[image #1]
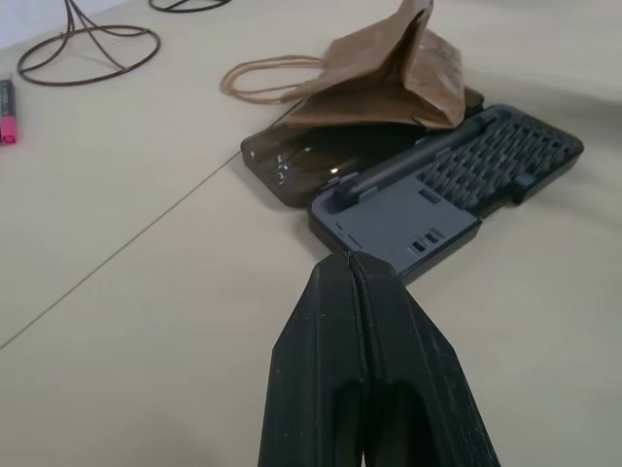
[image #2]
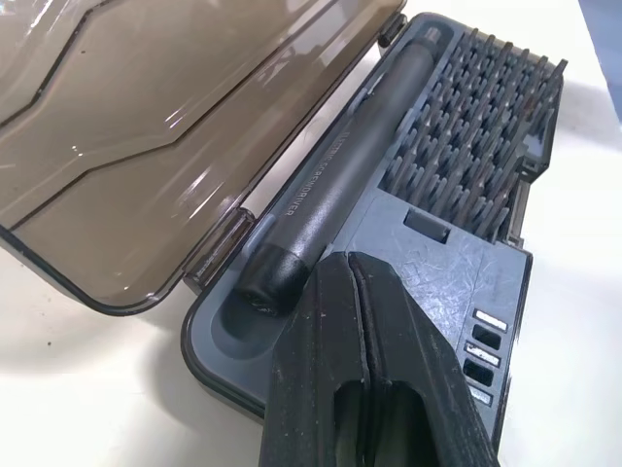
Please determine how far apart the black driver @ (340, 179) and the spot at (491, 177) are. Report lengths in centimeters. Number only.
5.5
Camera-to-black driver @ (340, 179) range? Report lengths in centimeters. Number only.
12.1
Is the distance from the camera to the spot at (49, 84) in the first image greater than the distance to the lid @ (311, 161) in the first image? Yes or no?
Yes
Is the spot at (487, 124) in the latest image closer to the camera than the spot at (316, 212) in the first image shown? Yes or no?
Yes
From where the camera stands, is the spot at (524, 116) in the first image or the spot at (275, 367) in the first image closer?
spot at (275, 367) in the first image
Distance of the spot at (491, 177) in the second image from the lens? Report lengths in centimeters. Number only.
13.3
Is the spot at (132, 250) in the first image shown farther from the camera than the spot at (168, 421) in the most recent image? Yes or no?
Yes
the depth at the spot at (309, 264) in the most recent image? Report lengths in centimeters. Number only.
10.5
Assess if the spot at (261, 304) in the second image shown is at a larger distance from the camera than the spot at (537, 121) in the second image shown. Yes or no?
No
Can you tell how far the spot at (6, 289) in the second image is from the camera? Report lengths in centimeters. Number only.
12.0
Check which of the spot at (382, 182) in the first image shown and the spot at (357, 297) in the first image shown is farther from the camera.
spot at (382, 182) in the first image shown
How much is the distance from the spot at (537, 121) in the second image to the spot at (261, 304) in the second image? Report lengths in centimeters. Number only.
13.7
